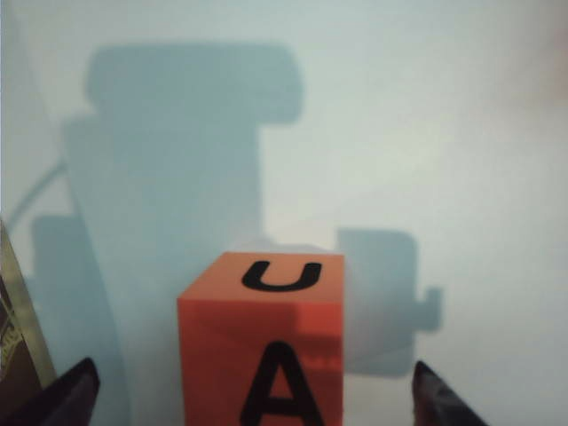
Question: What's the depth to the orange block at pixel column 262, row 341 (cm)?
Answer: 12.4 centimeters.

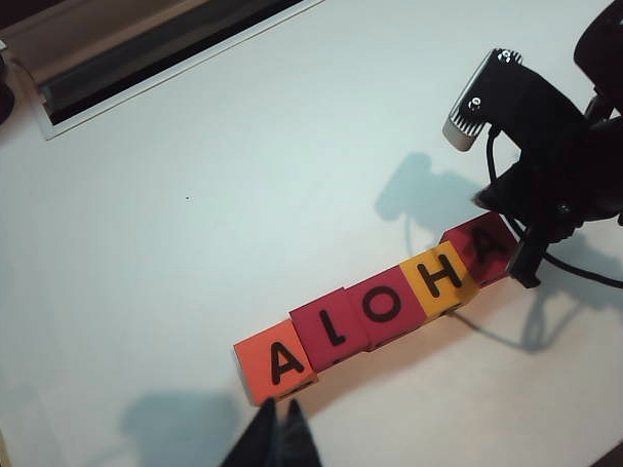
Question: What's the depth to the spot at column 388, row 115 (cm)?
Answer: 50.6 centimeters.

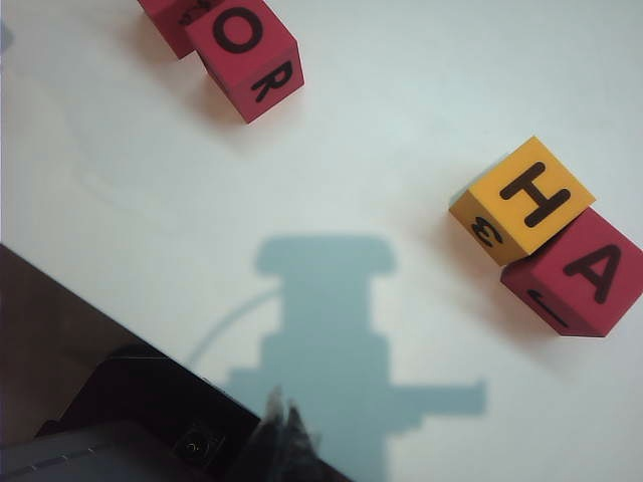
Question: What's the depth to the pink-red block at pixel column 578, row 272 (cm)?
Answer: 24.7 centimeters.

